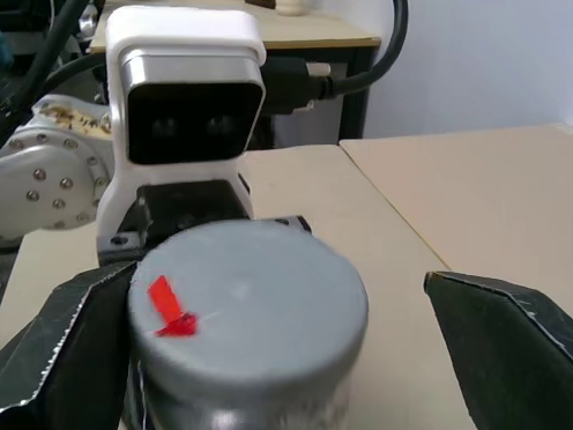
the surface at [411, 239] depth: 0.48 metres
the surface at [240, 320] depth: 0.08 metres
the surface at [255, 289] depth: 0.09 metres
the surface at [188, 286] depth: 0.09 metres
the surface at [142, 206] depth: 0.16 metres
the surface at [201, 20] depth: 0.14 metres
